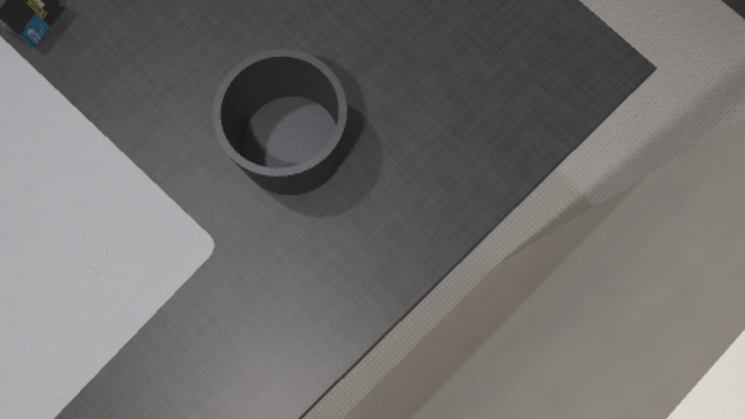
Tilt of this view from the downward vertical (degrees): 11
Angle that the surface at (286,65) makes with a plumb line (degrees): 2
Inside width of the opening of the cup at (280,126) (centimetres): 7
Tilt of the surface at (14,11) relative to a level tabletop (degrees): 90
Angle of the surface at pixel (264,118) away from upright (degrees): 89
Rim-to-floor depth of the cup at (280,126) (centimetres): 6
